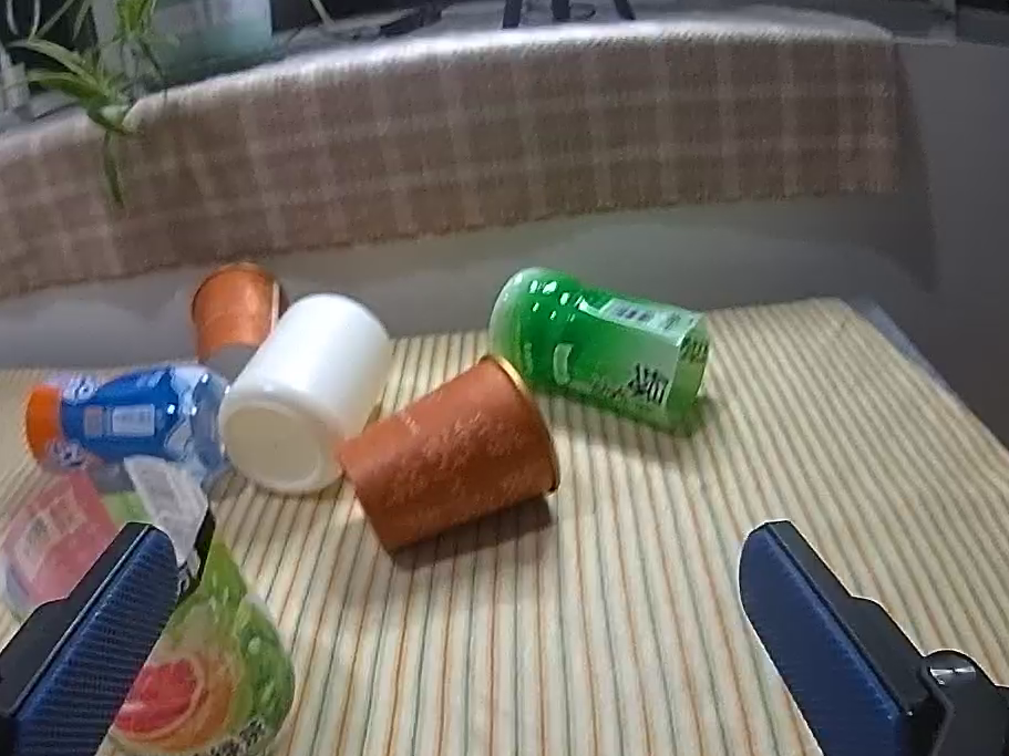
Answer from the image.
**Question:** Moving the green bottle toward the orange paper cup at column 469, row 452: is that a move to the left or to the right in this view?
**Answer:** left

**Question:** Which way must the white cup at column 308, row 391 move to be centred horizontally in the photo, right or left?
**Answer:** right

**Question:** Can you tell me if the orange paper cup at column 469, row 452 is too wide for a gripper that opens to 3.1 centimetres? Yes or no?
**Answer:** yes

